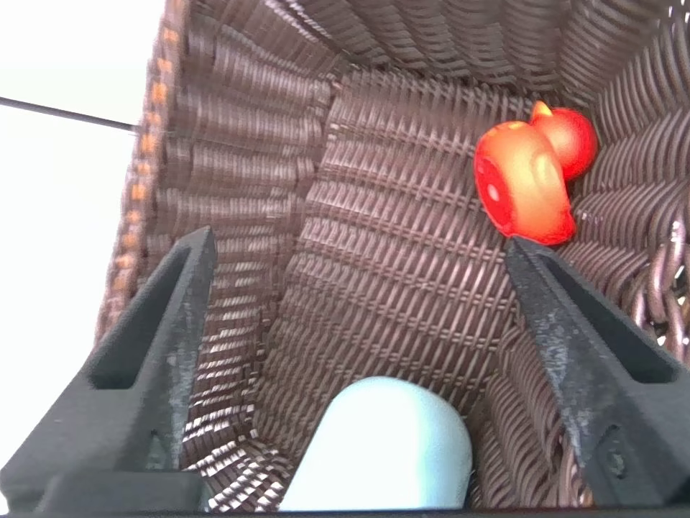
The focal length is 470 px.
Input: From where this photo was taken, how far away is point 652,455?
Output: 70 millimeters
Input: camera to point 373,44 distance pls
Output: 223 millimeters
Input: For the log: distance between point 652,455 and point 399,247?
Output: 176 millimeters
